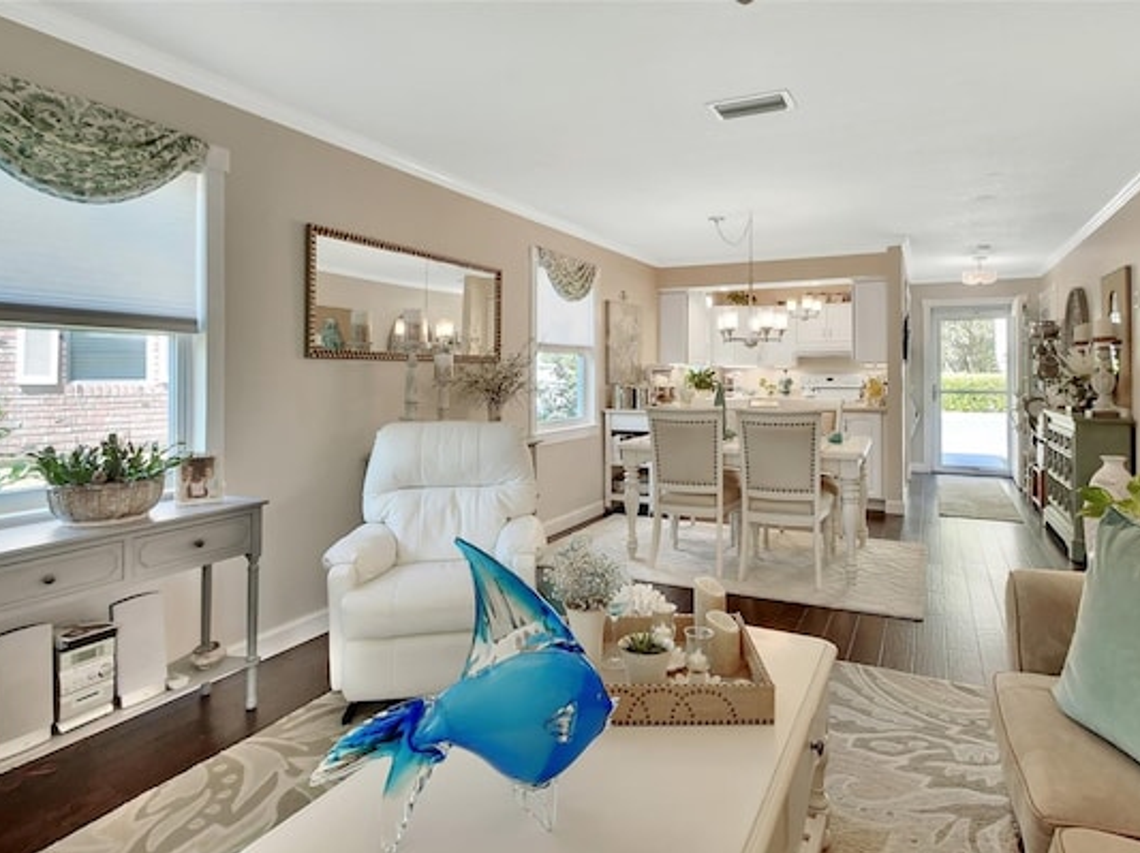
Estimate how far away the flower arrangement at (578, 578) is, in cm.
161.6
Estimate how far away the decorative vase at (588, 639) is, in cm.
162.3
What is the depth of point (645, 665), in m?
1.489
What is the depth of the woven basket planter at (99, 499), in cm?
209.4
